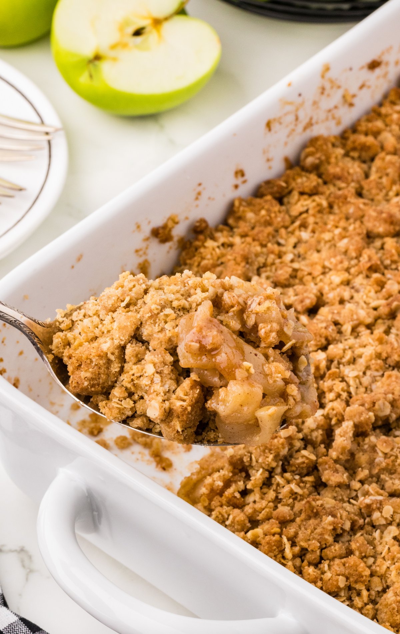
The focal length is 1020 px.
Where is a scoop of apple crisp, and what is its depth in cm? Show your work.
Position in the image: (189, 358)
Edges: (56, 335), (311, 377)
Span in the image = √((311 − 56)² + (377 − 335)²) = 258 px
Physical span ≈ 9.0 cm
Depth = focal length × physical span / span in the image = 1020 × 9.0 / 258 = 35.6 cm
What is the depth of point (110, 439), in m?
0.435
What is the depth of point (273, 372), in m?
0.346
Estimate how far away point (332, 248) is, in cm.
46.4
